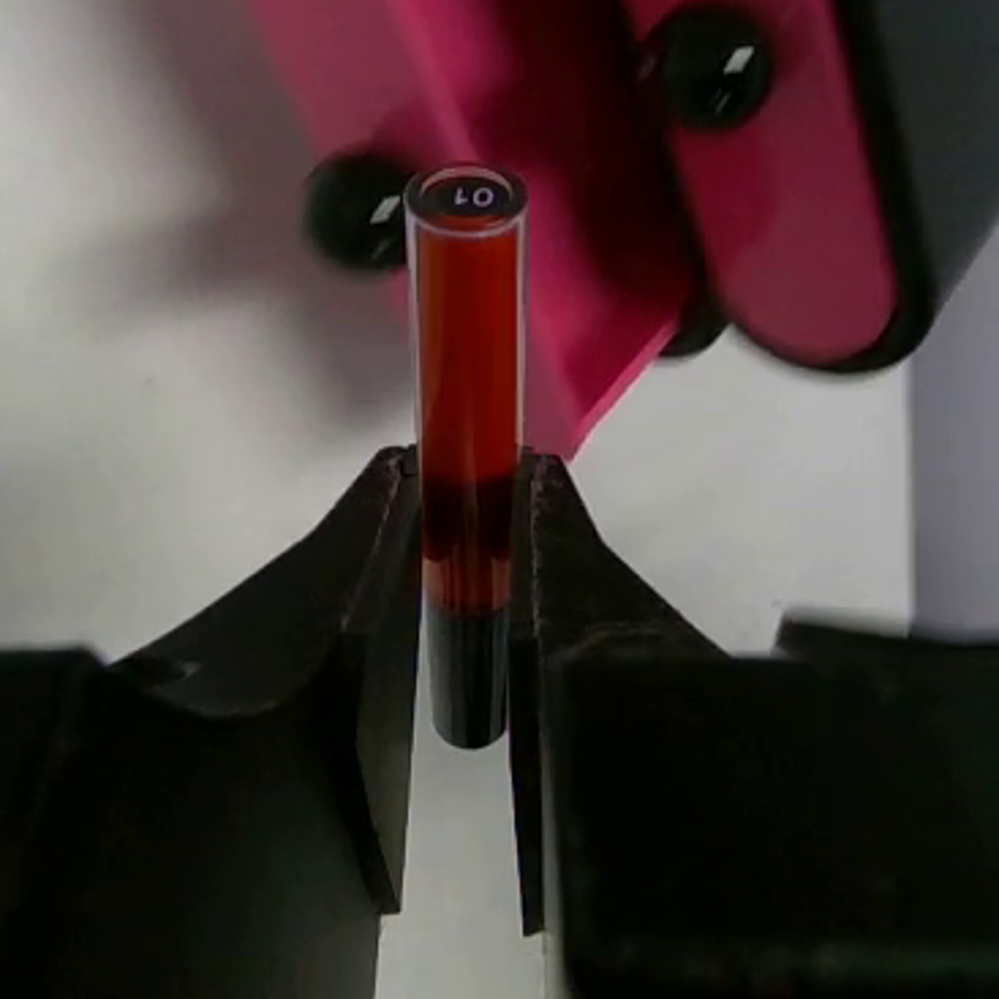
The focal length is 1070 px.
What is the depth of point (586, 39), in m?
0.319
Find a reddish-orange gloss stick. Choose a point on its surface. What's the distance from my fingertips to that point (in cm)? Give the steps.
Where the fingertips would meet: at (471, 476), depth ≈ 14.9 cm
Reddish-orange gloss stick: at (466, 208), depth ≈ 11.6 cm
Ahead = object depth - fingertip depth = 11.6 - 14.9 = -3.3 cm
Right of the fingertips ≈ 0.1 cm
Down from the fingertips ≈ -3.3 cm
Straight-line distance = sqrt(ahead^2 + right^2 + down^2) = sqrt((-3.3)^2 + 0.1^2 + (-3.3)^2) = 4.7 cm
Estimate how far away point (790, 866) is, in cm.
3.0
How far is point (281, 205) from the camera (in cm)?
34.1
